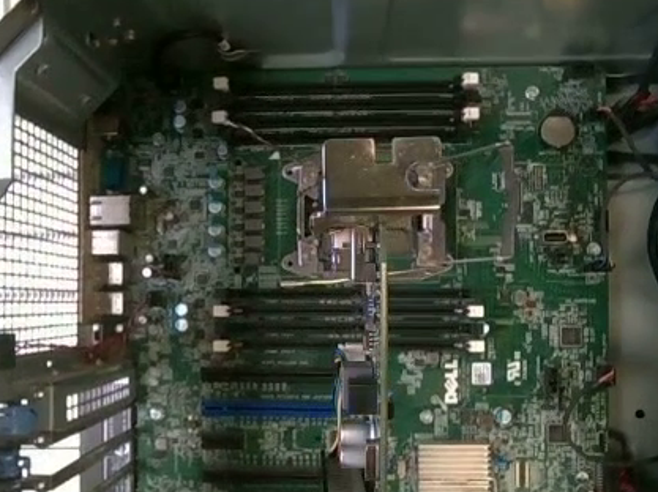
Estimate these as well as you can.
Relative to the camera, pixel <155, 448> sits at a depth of 37.2 cm.
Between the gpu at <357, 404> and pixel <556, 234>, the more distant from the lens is pixel <556, 234>.
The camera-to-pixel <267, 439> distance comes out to 37.0 cm.
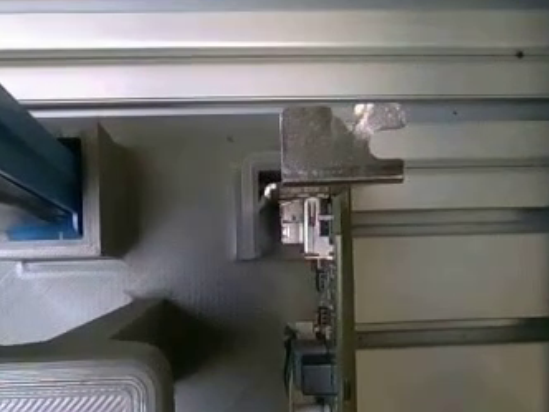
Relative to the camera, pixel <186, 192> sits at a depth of 21.9 cm.
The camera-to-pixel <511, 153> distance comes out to 23.6 cm.
